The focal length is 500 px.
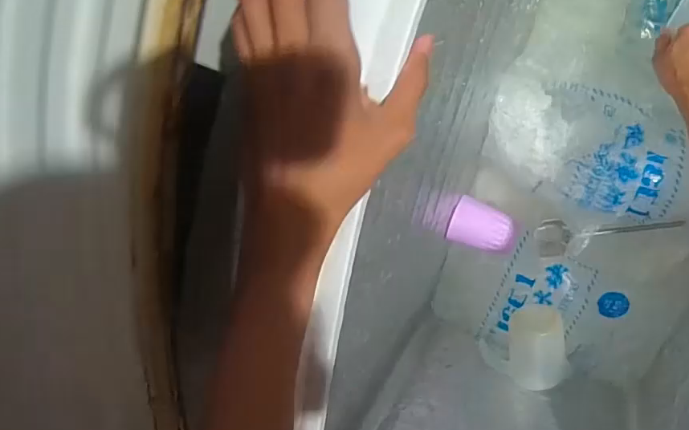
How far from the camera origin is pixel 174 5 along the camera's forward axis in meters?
0.229

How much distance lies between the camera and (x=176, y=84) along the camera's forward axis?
258mm

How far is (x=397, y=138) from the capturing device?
284 mm

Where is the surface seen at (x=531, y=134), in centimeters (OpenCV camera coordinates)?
(23.6, -10.8, 60.4)

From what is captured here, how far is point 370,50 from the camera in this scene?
0.283 meters

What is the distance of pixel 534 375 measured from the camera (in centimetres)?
71.1

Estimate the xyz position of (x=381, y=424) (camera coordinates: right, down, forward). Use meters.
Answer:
(0.039, 0.276, 0.621)

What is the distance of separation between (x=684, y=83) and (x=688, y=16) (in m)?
0.133

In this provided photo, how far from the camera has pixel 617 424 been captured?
2.157ft

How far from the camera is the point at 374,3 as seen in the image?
274mm

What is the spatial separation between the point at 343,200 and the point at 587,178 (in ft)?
1.482

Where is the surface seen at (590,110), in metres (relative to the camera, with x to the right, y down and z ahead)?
(0.321, -0.149, 0.598)

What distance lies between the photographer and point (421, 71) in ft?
0.944

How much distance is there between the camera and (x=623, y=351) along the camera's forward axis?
0.685 metres
